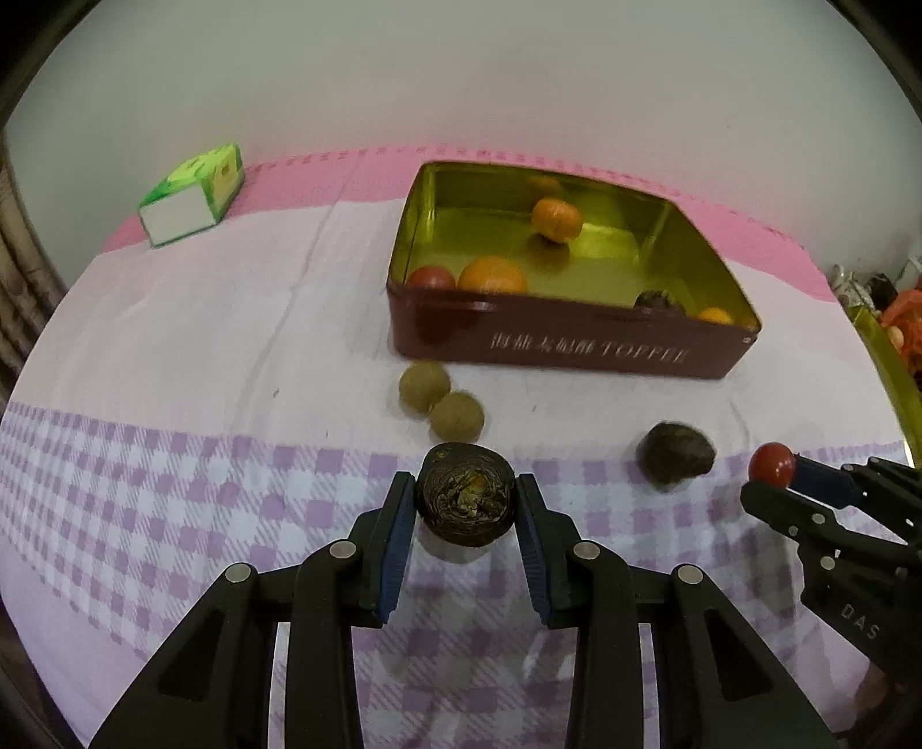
With the red fruit at x=443, y=276 as reference, camera depth of the dark wrinkled fruit at x=465, y=482: closer.
The answer for where the red fruit at x=443, y=276 is vertically in the image relative to the dark wrinkled fruit at x=465, y=482 is up.
